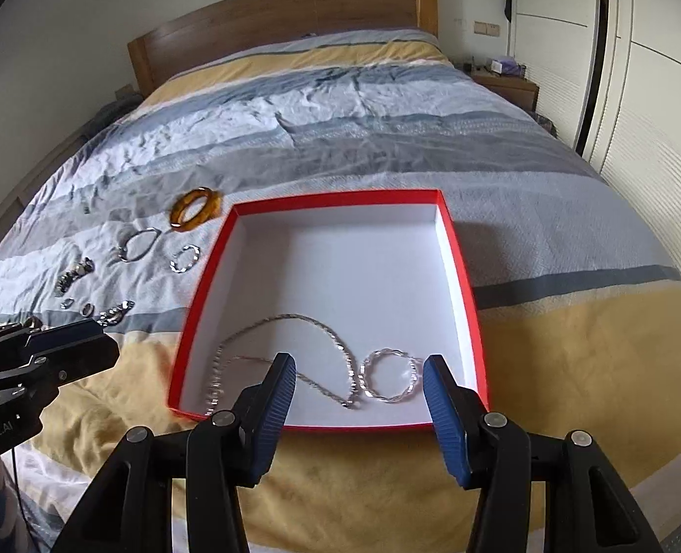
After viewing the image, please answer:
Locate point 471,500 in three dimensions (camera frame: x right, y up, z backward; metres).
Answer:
(0.077, -0.135, -0.133)

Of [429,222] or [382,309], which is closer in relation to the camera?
[382,309]

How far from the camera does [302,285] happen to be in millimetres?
262

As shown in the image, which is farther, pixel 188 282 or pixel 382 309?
pixel 188 282

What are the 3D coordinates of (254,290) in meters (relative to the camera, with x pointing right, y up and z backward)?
(-0.078, -0.012, -0.265)

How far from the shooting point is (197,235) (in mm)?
336

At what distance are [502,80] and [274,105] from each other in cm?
123.6

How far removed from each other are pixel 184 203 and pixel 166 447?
0.400 meters

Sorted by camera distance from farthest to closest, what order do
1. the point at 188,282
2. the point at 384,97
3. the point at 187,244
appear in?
the point at 384,97, the point at 187,244, the point at 188,282

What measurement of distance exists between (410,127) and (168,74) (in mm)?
1789

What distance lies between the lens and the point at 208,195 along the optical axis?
0.380 metres

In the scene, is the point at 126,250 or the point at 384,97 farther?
the point at 384,97

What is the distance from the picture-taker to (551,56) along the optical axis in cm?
92.6

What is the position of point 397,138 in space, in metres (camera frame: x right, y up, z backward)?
(0.087, 0.218, -0.437)

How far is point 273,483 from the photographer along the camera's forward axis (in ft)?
0.520

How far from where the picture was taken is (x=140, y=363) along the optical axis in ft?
0.745

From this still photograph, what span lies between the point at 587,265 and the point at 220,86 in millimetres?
1364

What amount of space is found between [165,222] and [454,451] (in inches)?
16.96

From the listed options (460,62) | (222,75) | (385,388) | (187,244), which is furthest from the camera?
(460,62)

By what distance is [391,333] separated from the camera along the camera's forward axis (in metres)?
0.223

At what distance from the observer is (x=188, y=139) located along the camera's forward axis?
0.621 metres

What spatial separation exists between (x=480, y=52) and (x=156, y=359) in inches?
81.47

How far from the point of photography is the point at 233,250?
0.280 metres
